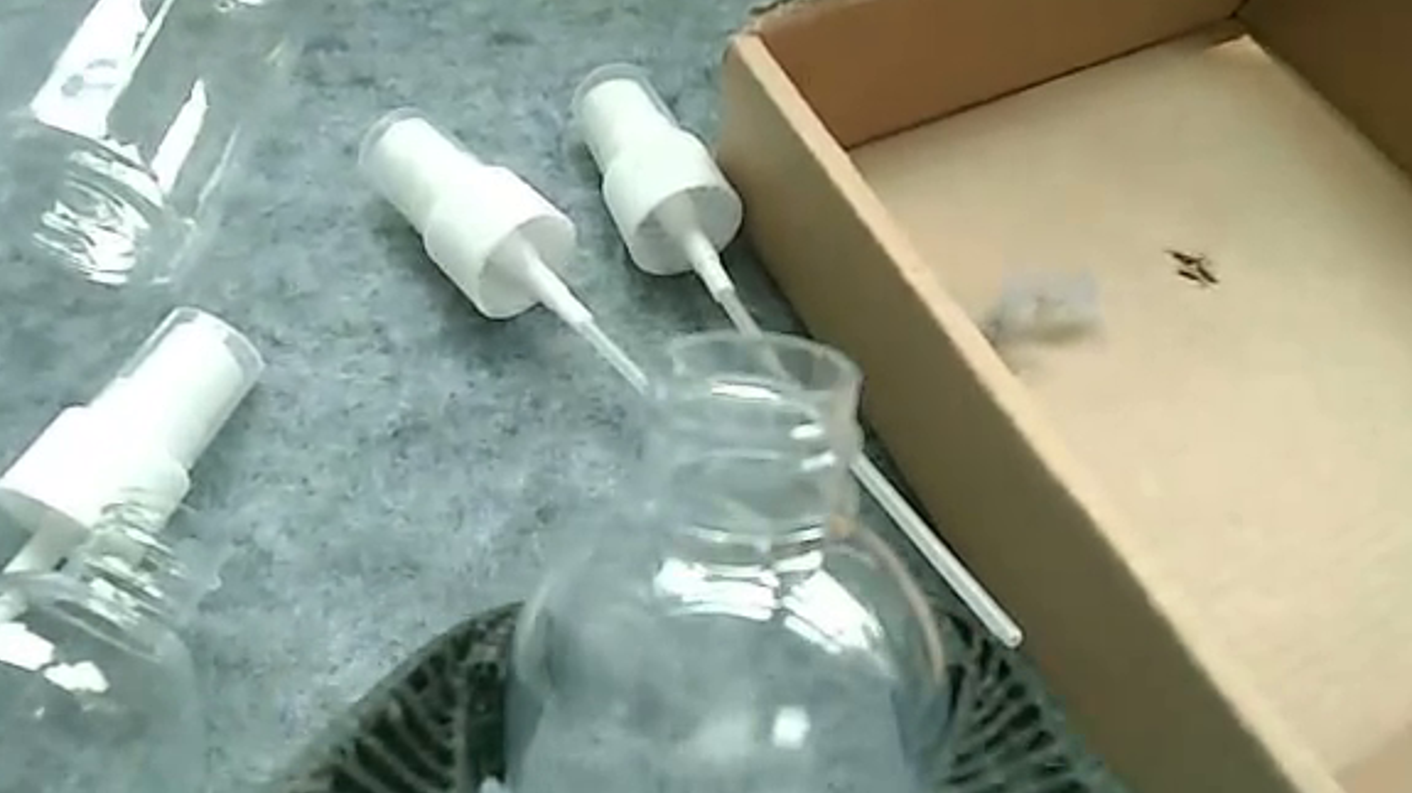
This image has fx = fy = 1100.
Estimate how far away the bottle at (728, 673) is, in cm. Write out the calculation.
True size ≈ 4.3 cm
Edges: (512, 669), (944, 677)
Apparent size = √((944 − 512)² + (677 − 669)²) = 432 px
Depth = focal length × true size / apparent size = 1100 × 4.3 / 432 = 10.9 cm
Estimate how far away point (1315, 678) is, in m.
0.18
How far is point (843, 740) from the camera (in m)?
0.10
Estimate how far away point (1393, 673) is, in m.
0.19
